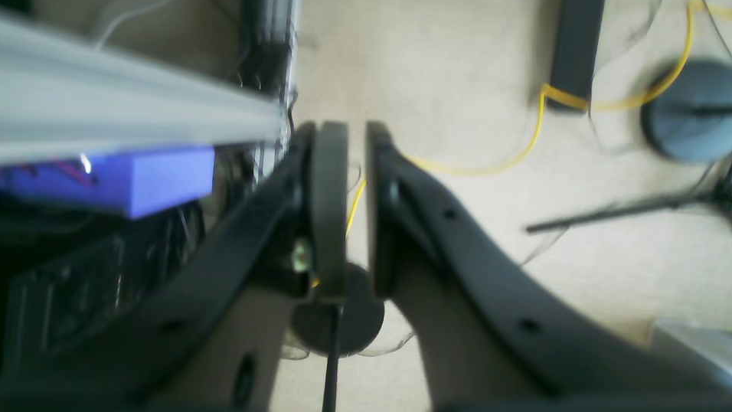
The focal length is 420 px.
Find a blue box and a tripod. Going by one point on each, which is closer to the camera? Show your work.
Blue box: at (116, 181), depth: about 25.6 cm
Tripod: at (727, 195), depth: about 92.9 cm
Comparison: 25.6 < 92.9
Closer: blue box
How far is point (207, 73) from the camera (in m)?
0.88
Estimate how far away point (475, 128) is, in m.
0.90
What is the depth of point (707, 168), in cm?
92.2
